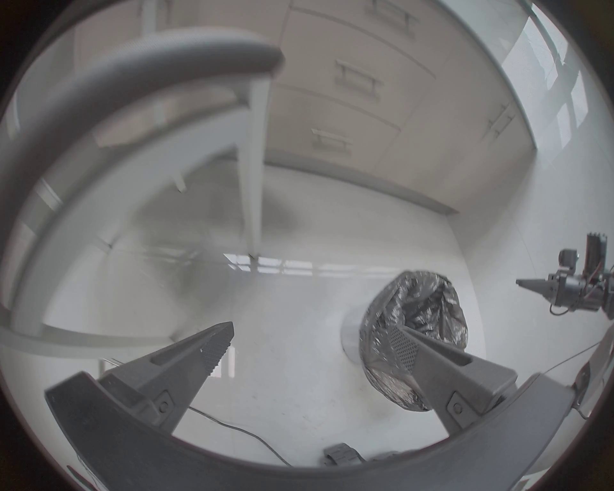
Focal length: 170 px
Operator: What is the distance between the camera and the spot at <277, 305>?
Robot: 42.9 centimeters
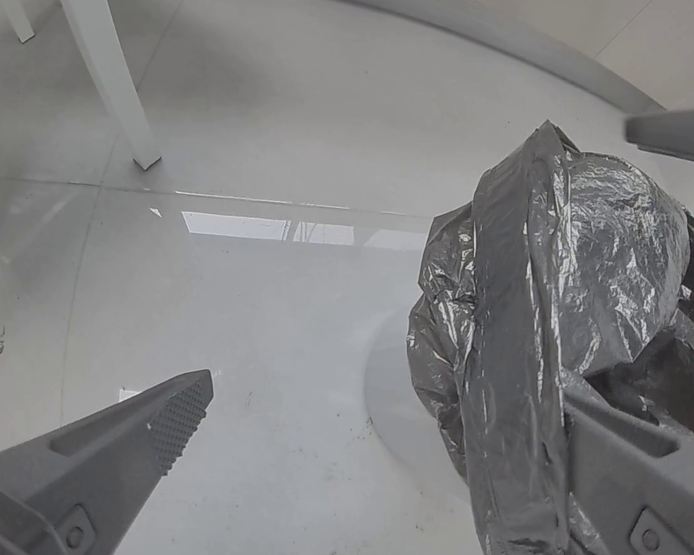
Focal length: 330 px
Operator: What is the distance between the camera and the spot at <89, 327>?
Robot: 27.2 centimeters
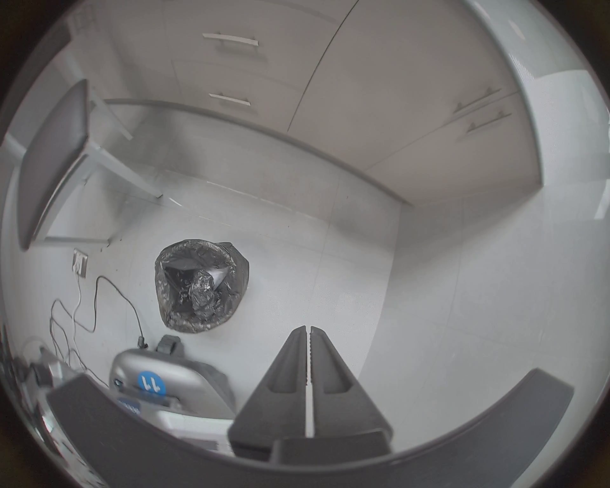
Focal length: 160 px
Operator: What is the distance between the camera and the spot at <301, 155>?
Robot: 72.9 centimeters
